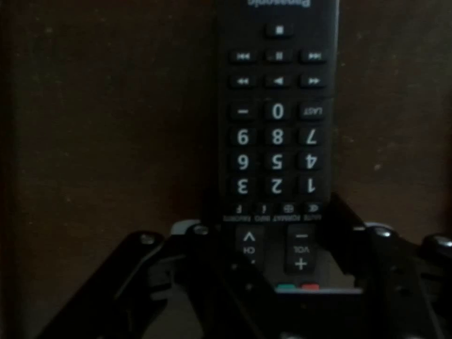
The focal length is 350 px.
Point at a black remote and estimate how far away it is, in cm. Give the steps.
Location: (276, 51)
Endpoints: (219, 144), (330, 144)
Apparent size = 330 - 219 = 111 px
Real size: about 4.7 cm
Distance = focal length * real size / apparent size = 350 * 4.7 / 111 = 14.8 cm
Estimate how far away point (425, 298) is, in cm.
8.4
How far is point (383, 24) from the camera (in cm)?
16.4
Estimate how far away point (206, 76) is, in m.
0.17
